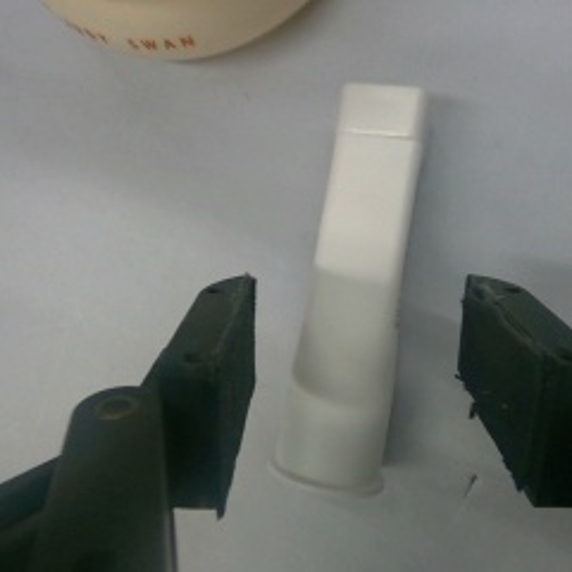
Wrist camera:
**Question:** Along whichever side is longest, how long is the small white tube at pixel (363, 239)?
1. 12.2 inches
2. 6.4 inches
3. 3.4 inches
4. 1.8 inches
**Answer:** 3. 3.4 inches

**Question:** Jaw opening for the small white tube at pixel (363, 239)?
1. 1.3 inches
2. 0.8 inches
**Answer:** 2. 0.8 inches

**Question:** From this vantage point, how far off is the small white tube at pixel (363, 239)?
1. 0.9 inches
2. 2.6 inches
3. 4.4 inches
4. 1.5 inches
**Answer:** 3. 4.4 inches

